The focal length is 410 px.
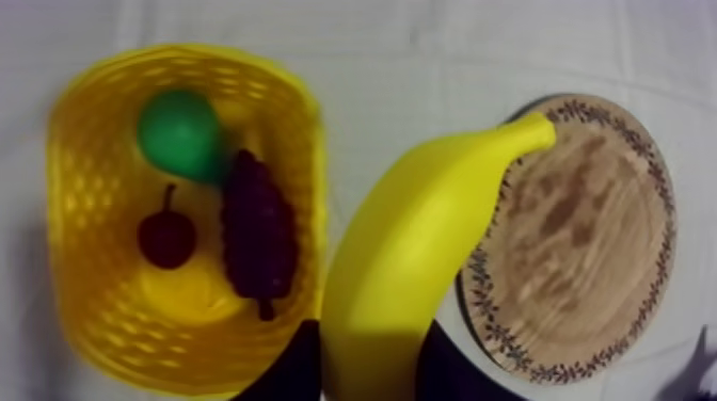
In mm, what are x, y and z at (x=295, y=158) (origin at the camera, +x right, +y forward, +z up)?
(-45, 293, 33)

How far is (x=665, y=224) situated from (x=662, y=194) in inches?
1.59

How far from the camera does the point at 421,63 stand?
0.370 m

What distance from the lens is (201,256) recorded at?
32.8cm

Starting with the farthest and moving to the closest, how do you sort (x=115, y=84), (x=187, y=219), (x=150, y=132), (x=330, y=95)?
(x=330, y=95) > (x=187, y=219) > (x=150, y=132) > (x=115, y=84)

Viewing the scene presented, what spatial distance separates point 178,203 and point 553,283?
15.00 inches

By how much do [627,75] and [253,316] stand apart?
49.2 centimetres

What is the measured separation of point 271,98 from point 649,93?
0.456 metres

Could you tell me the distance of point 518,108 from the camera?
387 mm

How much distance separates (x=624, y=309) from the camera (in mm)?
418

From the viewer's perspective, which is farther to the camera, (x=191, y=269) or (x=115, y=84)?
(x=191, y=269)

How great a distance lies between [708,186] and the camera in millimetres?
447

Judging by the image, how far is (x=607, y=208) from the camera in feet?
1.361

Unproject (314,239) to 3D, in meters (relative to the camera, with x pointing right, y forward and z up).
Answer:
(-0.028, 0.265, -0.023)

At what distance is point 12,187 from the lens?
31.4 centimetres

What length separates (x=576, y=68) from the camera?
39.6cm

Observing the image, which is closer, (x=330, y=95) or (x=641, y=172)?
(x=330, y=95)
